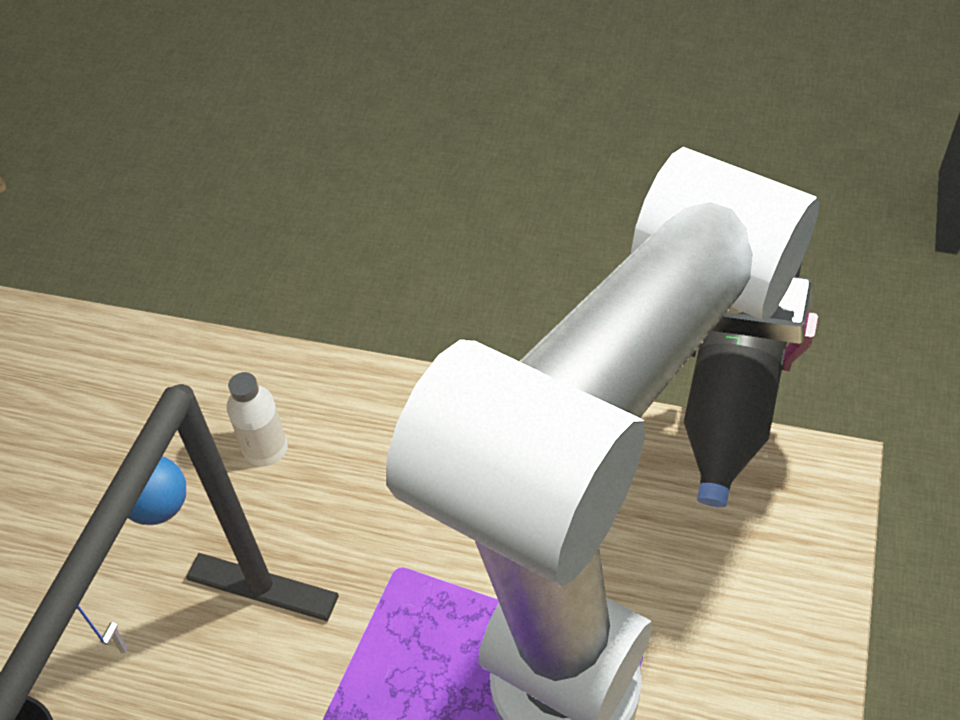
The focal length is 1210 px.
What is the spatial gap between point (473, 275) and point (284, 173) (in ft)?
1.682

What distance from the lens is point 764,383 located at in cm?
122.2

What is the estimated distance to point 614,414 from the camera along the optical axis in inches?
27.60

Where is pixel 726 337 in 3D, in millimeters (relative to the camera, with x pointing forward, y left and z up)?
(1238, -252, 23)

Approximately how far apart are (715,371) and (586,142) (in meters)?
1.482

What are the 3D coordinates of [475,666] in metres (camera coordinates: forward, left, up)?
(1.197, 0.004, -0.303)

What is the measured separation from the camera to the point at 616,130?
264.6cm

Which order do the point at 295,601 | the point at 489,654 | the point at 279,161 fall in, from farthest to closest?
the point at 279,161
the point at 295,601
the point at 489,654

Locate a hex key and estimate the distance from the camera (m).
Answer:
(115, 635), 0.963 m

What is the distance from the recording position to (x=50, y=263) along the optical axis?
8.193ft

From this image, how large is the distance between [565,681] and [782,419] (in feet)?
4.085

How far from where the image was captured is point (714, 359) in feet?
4.053

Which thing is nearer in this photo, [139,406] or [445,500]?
[445,500]

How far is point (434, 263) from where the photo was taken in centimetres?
244.3

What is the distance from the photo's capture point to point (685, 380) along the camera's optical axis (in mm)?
2241

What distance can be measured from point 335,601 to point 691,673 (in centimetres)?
36.4

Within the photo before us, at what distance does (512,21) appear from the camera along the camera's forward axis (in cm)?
288.7

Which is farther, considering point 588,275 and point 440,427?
point 588,275
